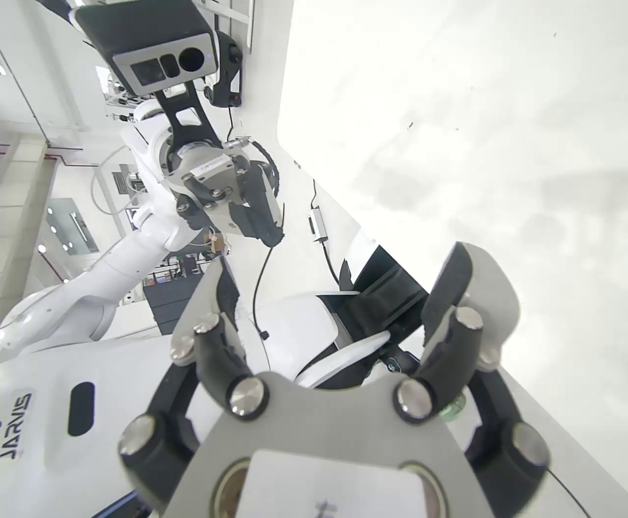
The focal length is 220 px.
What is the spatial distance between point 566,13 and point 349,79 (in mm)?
318

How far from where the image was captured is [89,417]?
0.992ft

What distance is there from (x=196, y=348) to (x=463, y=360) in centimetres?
8.4

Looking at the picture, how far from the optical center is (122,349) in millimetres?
387

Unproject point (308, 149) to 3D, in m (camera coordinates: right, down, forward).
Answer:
(-0.064, -0.249, 0.587)

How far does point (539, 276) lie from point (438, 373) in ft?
0.963

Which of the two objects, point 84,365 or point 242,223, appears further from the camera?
point 84,365

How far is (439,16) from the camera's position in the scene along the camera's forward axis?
298 millimetres

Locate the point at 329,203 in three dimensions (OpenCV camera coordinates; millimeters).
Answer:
(-25, -287, 1649)

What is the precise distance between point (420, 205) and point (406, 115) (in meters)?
0.149

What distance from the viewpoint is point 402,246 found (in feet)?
1.331

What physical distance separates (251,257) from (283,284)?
3.357ft

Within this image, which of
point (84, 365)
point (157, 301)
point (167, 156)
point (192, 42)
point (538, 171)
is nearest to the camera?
point (192, 42)

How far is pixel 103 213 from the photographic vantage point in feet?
15.461

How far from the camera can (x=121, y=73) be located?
13.4 centimetres

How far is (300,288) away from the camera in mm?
2294

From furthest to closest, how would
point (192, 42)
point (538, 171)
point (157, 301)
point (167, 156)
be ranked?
1. point (157, 301)
2. point (538, 171)
3. point (167, 156)
4. point (192, 42)

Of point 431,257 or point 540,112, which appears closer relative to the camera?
point 540,112

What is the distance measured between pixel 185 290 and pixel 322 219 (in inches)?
158.78

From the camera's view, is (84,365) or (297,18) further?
(297,18)

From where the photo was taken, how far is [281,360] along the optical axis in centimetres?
47.4

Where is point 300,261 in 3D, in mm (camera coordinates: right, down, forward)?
(-321, 196, 2191)

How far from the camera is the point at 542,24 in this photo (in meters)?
0.225
